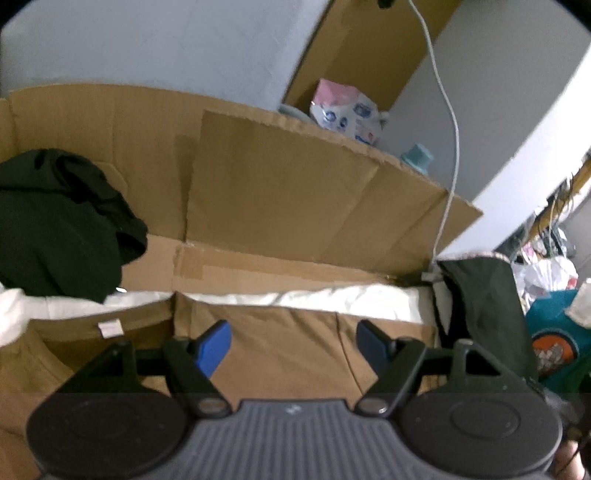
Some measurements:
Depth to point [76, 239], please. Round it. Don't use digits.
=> Twenty-five centimetres
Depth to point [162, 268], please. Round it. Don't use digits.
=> Thirty-six centimetres
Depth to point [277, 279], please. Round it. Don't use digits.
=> Forty-two centimetres
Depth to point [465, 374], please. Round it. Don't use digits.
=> Seven centimetres
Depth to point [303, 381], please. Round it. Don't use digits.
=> Thirty-one centimetres
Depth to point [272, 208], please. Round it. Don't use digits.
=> Thirty-six centimetres
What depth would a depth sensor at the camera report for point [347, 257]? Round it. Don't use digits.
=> Forty-six centimetres
